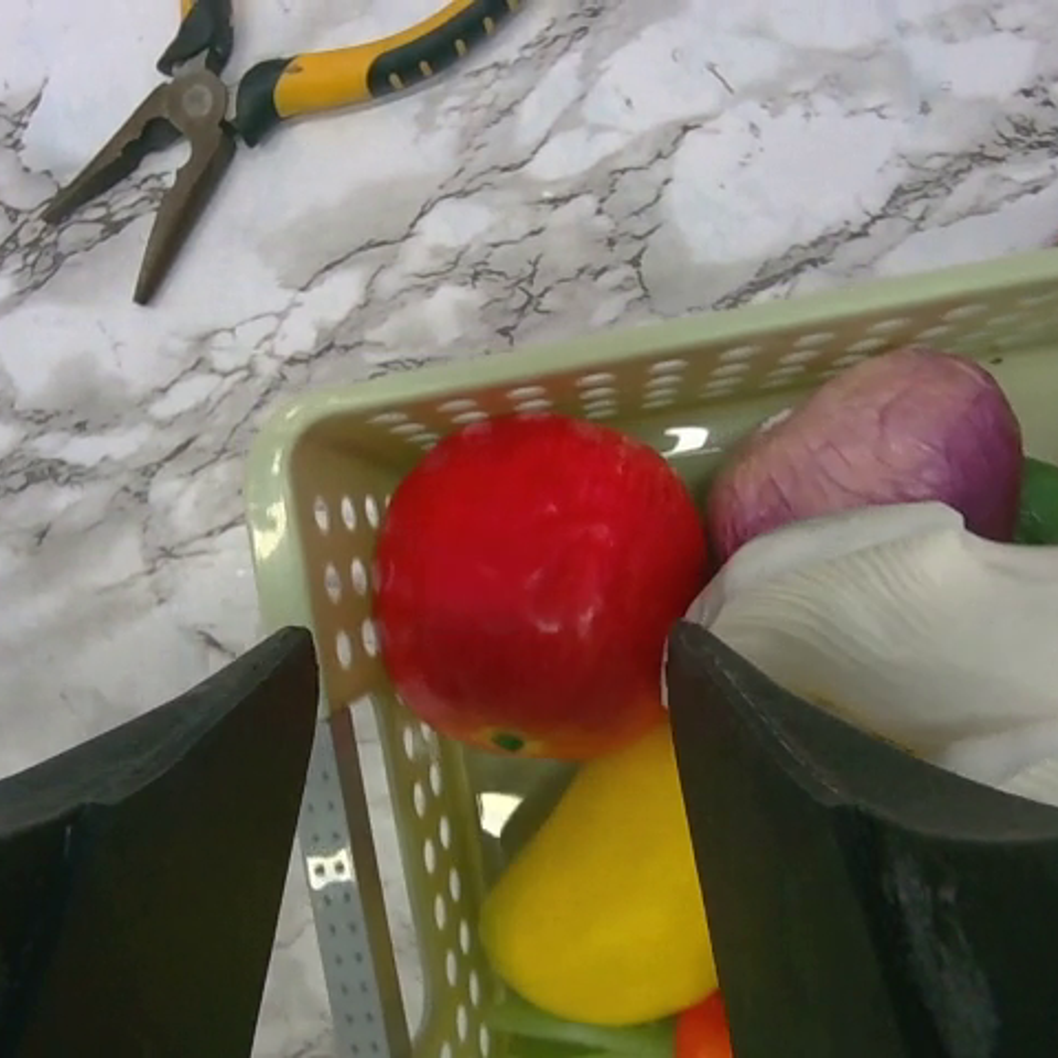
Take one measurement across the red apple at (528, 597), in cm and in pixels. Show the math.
Physical size: about 7.5 cm
Edge pixels: (479, 747), (586, 422)
Size in pixels = sqrt((586 - 479)^2 + (747 - 422)^2) = 342 px
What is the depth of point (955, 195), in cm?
23.7
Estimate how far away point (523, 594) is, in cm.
17.1
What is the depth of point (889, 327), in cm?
17.4
